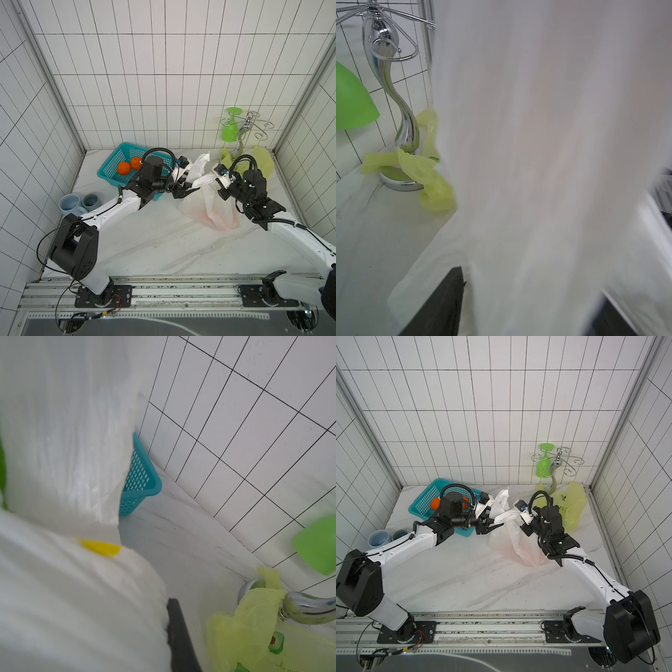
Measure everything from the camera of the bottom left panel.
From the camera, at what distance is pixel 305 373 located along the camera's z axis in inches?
12.92

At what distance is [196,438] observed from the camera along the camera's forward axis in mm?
495

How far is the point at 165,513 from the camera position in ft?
1.545

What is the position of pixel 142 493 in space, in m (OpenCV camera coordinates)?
(-0.048, -0.018, 0.339)

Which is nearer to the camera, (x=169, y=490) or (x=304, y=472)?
(x=304, y=472)

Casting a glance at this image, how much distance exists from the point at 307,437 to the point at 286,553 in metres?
0.245

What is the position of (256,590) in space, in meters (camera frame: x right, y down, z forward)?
(0.145, 0.132, 0.307)

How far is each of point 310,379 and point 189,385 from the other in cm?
24.6

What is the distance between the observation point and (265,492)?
43.5cm

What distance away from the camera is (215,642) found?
26.4cm

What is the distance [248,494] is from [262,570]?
0.549ft

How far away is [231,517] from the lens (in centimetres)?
51.0

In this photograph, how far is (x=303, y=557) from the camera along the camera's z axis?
34.6 centimetres

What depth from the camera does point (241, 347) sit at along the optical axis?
14.59 inches

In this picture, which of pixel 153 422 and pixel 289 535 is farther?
pixel 153 422

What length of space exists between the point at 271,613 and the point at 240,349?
0.449 meters

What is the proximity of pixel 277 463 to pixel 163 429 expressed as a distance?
0.310 m

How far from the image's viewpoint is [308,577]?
0.433m

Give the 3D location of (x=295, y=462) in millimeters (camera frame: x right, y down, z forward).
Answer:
(257, -77, 380)

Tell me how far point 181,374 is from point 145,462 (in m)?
0.235

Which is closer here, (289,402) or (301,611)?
(301,611)

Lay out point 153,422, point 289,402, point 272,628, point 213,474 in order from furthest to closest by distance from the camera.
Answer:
point 153,422, point 213,474, point 289,402, point 272,628

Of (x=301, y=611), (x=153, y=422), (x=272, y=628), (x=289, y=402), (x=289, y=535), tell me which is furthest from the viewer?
(x=153, y=422)
